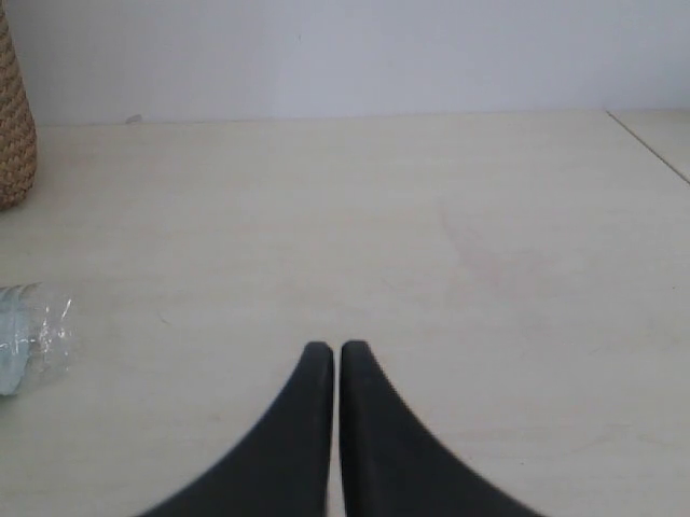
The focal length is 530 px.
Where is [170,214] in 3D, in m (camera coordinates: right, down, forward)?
(-0.158, -0.020, 0.487)

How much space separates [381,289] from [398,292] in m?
0.013

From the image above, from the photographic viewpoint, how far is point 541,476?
272 millimetres

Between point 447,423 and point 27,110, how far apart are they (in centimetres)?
48.1

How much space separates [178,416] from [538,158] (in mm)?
436

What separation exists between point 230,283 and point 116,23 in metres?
0.363

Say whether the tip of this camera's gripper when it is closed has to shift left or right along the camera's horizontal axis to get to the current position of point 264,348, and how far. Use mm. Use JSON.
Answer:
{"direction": "left", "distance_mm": 51}

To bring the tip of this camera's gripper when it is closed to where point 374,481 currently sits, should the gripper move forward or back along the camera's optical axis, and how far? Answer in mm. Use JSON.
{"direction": "back", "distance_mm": 53}

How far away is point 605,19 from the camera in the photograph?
60.0 cm

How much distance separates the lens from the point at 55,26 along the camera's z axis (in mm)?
587

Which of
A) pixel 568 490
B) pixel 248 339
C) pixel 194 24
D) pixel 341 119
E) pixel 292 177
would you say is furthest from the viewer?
pixel 341 119

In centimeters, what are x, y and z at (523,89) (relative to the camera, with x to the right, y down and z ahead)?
(21.8, -17.8, 64.7)

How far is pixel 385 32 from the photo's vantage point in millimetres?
600

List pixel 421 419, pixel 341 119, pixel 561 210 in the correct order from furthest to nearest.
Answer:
pixel 341 119, pixel 561 210, pixel 421 419

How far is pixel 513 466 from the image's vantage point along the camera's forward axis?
0.277 m

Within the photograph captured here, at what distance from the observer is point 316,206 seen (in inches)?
19.47

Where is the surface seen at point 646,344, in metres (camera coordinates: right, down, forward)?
(0.195, 0.069, 0.345)

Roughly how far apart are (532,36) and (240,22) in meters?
0.327

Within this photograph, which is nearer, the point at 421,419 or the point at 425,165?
the point at 421,419

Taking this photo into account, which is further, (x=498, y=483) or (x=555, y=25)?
(x=555, y=25)

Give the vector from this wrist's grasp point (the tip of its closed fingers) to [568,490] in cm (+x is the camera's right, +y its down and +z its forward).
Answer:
(11.2, 9.4, 14.6)

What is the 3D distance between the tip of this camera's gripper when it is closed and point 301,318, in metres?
0.254

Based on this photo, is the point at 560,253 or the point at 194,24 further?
the point at 194,24

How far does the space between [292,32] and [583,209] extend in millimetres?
360

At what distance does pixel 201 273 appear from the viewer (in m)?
0.415

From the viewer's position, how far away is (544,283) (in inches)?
15.57

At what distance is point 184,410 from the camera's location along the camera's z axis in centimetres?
31.0
